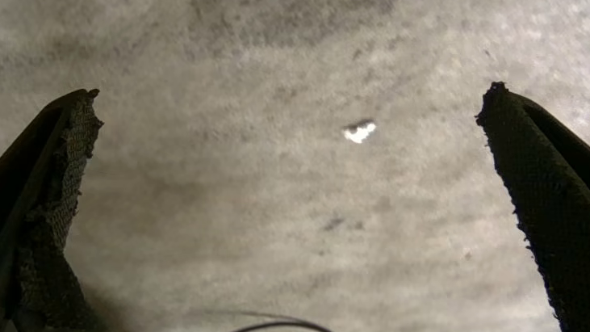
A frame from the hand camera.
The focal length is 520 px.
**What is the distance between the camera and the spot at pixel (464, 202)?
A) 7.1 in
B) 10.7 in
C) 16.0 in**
C

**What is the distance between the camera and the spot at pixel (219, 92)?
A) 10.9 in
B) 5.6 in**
A

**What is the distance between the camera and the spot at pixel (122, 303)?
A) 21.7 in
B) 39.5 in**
A

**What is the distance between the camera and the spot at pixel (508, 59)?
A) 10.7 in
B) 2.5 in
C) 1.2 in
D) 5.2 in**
A

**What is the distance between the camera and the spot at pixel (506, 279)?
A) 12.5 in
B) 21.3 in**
B

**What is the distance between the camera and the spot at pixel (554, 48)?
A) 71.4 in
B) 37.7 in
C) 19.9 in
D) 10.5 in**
D

